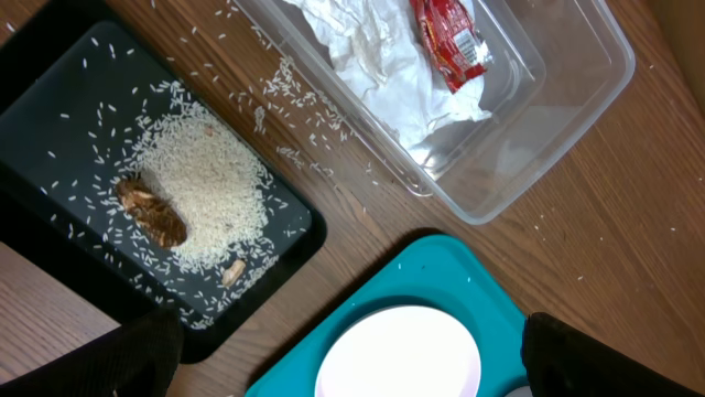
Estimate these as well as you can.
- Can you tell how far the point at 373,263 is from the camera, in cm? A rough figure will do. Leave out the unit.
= 37
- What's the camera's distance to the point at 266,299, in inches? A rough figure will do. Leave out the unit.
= 13
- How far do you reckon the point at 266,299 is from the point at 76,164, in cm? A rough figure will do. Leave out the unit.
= 20
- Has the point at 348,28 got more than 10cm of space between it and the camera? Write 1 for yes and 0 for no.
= 1
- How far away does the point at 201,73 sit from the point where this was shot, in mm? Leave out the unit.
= 307
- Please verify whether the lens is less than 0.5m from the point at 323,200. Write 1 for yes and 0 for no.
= 1
